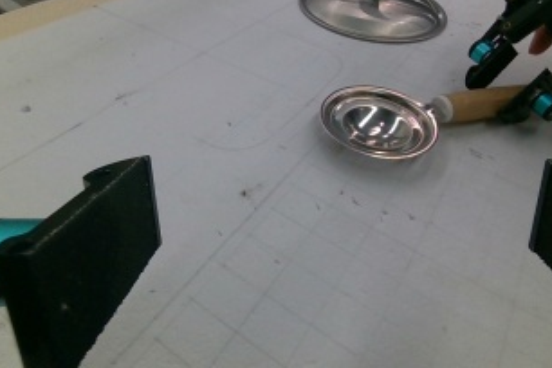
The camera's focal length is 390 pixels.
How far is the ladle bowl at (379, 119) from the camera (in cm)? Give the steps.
Physical span ≈ 7.1 cm
Edge pixels: (323, 123), (435, 123)
Apparent span = 435 - 323 = 112 px
Depth = focal length × physical span / apparent span = 390 × 7.1 / 112 = 24.7 cm
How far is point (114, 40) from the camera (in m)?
0.309
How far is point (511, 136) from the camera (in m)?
0.264
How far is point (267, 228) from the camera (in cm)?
19.4
